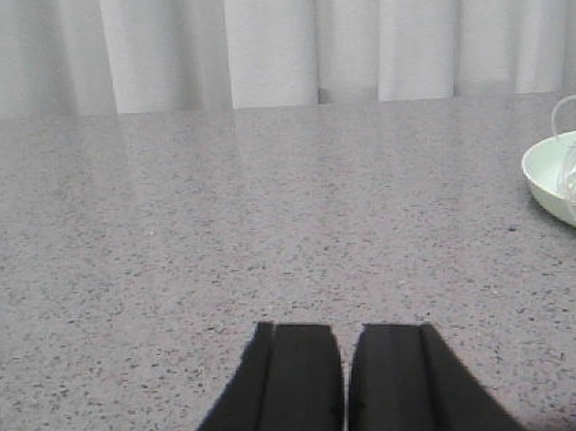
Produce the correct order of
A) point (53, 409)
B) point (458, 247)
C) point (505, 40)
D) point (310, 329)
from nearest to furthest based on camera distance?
point (310, 329) → point (53, 409) → point (458, 247) → point (505, 40)

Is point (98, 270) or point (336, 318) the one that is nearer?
point (336, 318)

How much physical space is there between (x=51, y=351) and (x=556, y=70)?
0.582 metres

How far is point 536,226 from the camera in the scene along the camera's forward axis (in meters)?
0.379

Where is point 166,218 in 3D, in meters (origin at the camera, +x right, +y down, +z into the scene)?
(-0.078, 0.002, 0.444)

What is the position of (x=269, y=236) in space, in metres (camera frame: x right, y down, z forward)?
(-0.011, 0.012, 0.402)

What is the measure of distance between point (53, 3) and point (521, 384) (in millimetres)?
659

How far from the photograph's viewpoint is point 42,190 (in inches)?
20.54

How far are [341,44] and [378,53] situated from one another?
0.046 meters

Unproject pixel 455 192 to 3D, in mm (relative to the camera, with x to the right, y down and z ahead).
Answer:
(111, -16, 441)

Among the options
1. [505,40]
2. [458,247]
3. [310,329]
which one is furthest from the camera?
[505,40]

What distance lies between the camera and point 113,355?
0.979 feet

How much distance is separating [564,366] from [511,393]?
0.028 metres

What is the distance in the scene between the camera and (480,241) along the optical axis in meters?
0.367

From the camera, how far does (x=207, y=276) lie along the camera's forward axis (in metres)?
0.361

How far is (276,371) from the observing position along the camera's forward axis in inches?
3.87

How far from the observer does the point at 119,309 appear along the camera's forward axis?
337 millimetres

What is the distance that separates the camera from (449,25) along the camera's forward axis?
67.9cm

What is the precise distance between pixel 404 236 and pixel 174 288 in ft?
0.430

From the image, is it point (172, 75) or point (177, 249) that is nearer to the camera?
point (177, 249)

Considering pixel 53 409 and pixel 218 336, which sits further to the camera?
pixel 218 336

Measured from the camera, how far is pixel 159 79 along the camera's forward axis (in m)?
0.735

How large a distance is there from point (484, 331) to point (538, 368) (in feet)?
0.107
